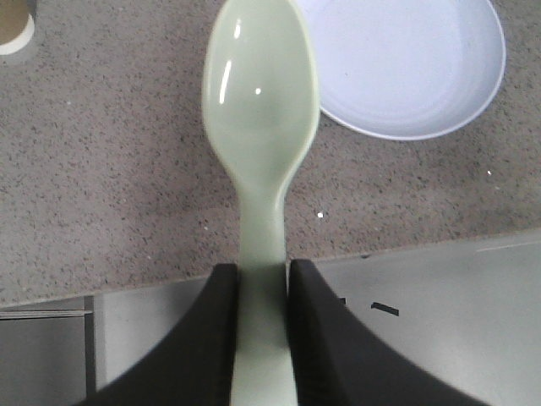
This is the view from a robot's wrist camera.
- Work out which of the spot at pixel (378, 246) and the spot at pixel (244, 105) is closer to the camera.
- the spot at pixel (244, 105)
- What depth does the camera see the spot at pixel (252, 31) at (meters)?
- about 0.150 meters
- Depth check: is the spot at pixel (173, 227) in front of the spot at pixel (259, 354) from the camera's point of view? Return a boolean.
- false
- Between the spot at pixel (244, 105) and the spot at pixel (259, 354), what's the distance (meters)?
- about 0.082 meters
